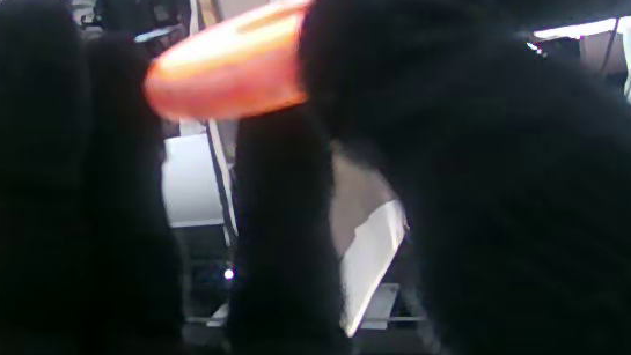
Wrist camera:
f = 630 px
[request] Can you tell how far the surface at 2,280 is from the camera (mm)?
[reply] 92
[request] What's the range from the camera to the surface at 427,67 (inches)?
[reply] 3.0
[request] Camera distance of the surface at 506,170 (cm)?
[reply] 7.1
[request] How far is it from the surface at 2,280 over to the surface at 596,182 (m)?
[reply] 0.080
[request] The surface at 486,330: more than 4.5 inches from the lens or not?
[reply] Nope.
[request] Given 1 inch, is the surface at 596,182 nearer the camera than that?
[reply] Nope.
